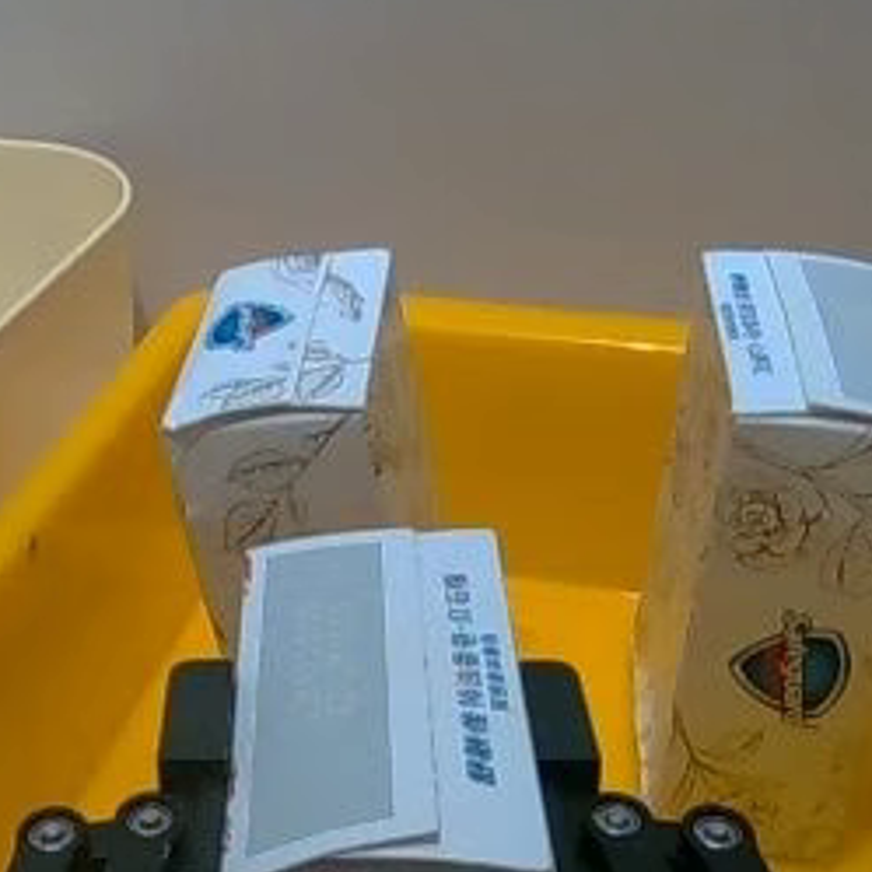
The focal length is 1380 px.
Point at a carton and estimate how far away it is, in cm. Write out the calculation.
Pixel: (390, 866)
Edges: (236, 769), (534, 761)
Size in pixels = √((534 − 236)² + (769 − 761)²) = 298 px
Real size ≈ 3.3 cm
Depth = focal length × real size / size in pixels = 1380 × 3.3 / 298 = 15.3 cm
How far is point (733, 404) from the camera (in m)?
0.213
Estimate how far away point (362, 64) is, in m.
0.367
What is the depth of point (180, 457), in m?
0.225
